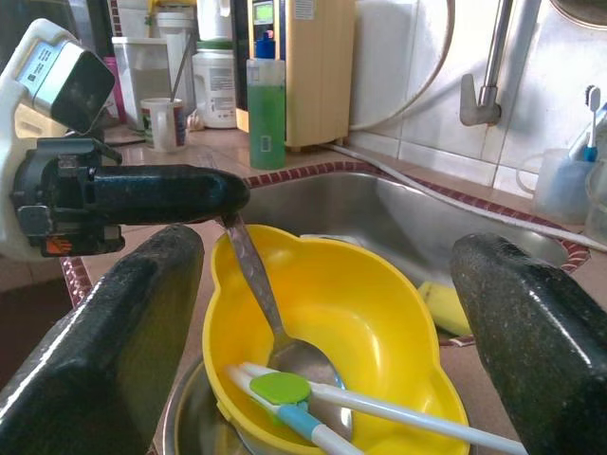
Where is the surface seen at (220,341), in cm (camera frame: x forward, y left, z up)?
(18.1, 4.0, -5.7)

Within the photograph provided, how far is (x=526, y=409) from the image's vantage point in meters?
0.069

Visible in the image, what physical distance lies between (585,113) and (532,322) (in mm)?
545

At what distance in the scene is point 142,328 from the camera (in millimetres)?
63

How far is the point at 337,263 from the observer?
0.732ft

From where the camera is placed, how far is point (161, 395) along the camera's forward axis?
0.244ft

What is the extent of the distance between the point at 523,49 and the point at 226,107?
0.634 meters

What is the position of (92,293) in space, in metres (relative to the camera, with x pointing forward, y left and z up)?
(0.065, 0.036, -0.012)

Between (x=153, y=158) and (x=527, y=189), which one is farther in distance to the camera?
(x=153, y=158)

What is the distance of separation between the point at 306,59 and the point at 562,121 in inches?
15.94

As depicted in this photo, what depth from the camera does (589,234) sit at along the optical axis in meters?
0.412

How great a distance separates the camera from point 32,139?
0.190m

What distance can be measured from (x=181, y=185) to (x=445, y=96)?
0.560 metres

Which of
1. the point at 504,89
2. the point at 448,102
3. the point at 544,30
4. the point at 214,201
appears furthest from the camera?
the point at 448,102

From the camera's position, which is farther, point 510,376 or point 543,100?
point 543,100

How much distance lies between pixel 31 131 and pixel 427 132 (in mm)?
604

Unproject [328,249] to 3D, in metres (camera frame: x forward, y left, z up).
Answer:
(0.221, -0.014, -0.016)

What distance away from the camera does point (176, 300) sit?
80mm

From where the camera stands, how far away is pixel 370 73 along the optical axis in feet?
2.417

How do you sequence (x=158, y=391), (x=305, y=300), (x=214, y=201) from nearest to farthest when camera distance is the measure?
(x=158, y=391) → (x=214, y=201) → (x=305, y=300)

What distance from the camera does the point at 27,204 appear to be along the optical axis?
0.180m

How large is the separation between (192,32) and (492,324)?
3.458ft

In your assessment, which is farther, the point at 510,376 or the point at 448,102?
the point at 448,102
